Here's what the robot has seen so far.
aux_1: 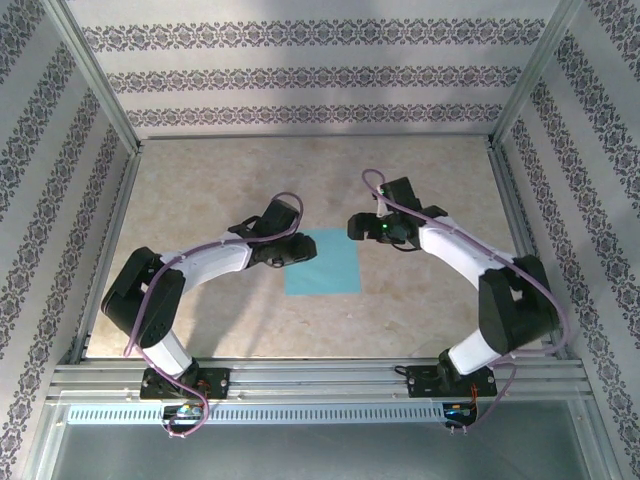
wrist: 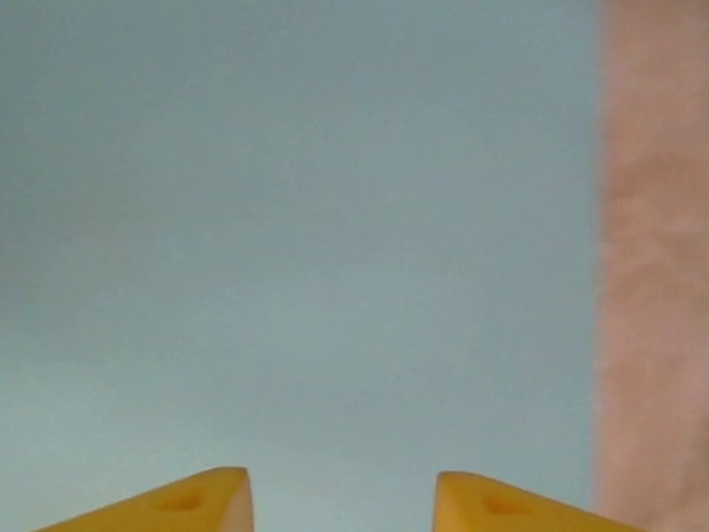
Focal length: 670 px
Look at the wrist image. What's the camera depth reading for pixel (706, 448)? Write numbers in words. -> twenty-six centimetres
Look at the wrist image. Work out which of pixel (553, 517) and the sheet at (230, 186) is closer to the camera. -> pixel (553, 517)
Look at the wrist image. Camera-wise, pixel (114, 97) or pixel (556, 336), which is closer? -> pixel (114, 97)
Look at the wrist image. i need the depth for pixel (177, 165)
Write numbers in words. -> fourteen centimetres
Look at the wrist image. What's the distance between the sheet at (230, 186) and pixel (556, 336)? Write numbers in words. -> eleven centimetres
